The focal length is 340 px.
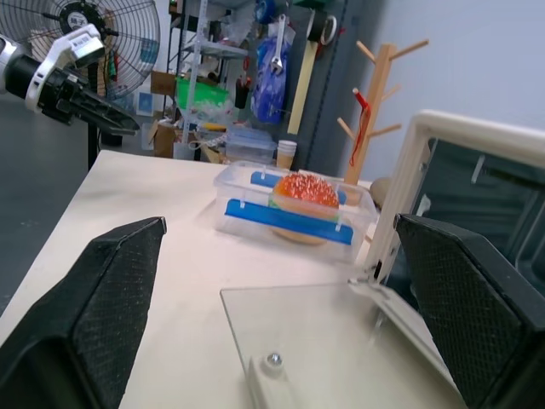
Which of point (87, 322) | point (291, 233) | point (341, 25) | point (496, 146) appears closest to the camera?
point (87, 322)

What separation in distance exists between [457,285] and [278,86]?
3.116ft

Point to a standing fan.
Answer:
(103, 38)

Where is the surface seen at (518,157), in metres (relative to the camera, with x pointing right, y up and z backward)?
(0.161, 0.030, -0.213)

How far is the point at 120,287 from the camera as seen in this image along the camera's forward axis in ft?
0.232

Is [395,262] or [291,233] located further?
[291,233]

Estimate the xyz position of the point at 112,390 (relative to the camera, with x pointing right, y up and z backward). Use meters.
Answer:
(-0.031, -0.037, -0.066)

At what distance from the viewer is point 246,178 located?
0.530 metres

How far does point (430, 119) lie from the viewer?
0.856 ft

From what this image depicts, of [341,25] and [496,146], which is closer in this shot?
[496,146]

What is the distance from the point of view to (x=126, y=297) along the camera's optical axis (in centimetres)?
7.3

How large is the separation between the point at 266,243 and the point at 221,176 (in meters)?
0.106

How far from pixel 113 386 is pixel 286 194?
1.249 ft

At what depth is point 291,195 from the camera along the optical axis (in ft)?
1.444

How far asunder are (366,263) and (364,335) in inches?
2.58

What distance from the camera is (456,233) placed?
7.6cm

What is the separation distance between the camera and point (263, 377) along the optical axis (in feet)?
0.694

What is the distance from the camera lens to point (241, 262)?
39.3cm
